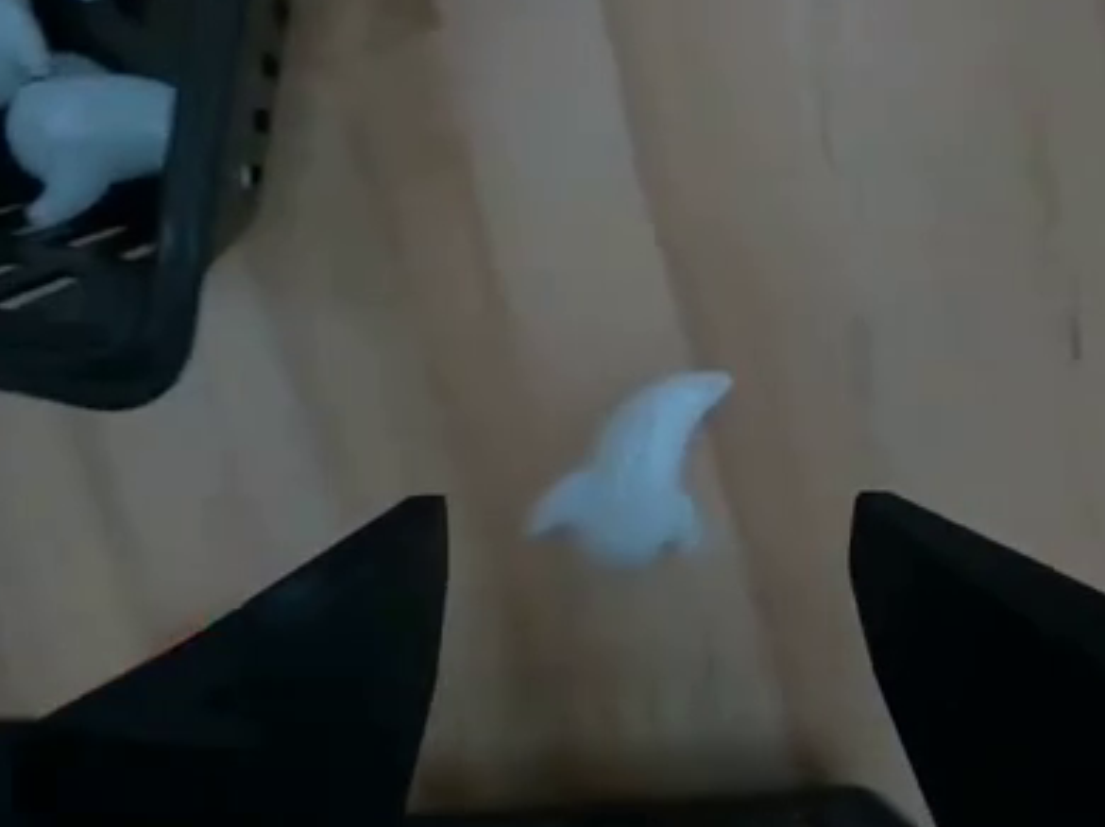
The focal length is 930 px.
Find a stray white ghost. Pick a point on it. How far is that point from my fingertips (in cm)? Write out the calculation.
Where the fingertips would meet: pixel (654, 531), depth ~ 10.9 cm
Stray white ghost: pixel (636, 474), depth ~ 13.9 cm
Ahead = object depth - fingertip depth = 13.9 - 10.9 = 3.0 cm
Right of the fingertips ~ 0.0 cm
Down from the fingertips ~ -0.3 cm
Straight-line distance = sqrt(ahead**2 + right**2 + down**2) = sqrt(3.0**2 + 0.0**2 + (-0.3)**2) = 3.0 cm
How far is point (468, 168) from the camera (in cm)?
13.4
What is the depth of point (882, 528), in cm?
9.8
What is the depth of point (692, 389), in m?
0.137
